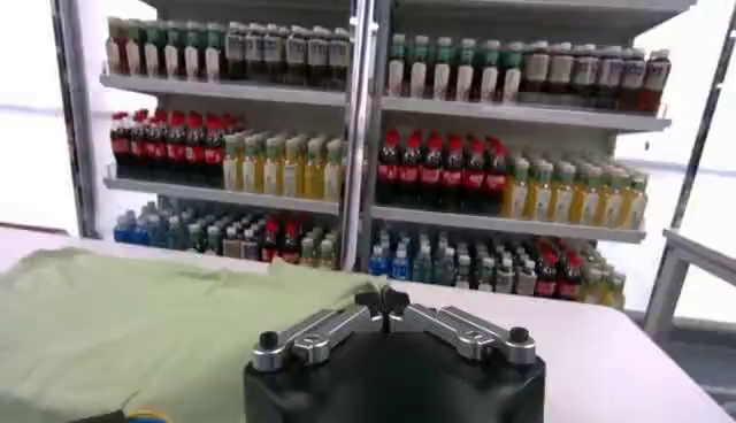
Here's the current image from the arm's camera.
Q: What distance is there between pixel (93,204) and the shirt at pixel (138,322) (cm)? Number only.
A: 214.5
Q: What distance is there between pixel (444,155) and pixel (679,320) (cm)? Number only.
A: 163.6
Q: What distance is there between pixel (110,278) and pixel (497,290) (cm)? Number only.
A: 112.7
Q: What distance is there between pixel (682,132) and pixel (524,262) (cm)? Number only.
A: 100.0
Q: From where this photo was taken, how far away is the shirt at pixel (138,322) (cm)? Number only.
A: 43.2
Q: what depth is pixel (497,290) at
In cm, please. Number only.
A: 130.6
